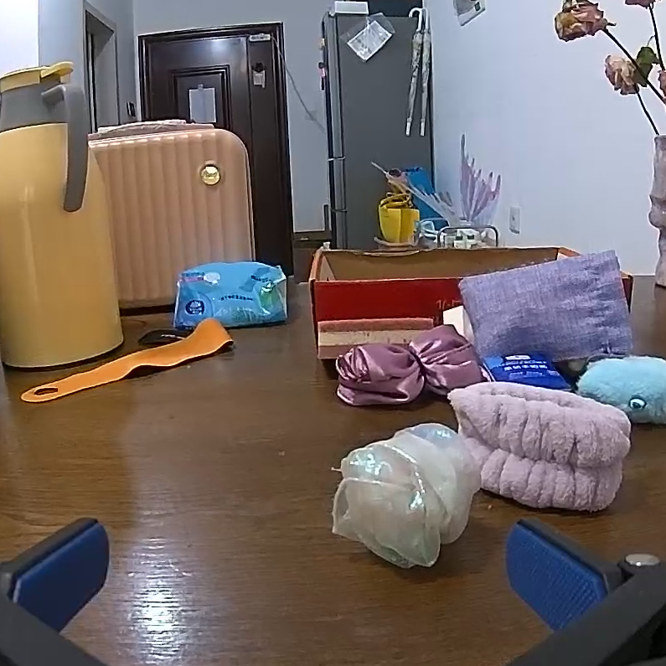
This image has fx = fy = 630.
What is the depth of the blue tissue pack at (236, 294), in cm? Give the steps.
Physical span ≈ 12.5 cm
Edges: (178, 296), (286, 294)
Span in the image = √((286 - 178)² + (296 - 294)²) = 108 px
Depth = focal length × physical span / span in the image = 630 × 12.5 / 108 = 72.9 cm
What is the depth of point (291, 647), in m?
0.233
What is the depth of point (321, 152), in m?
4.843
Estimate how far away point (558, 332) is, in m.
0.474
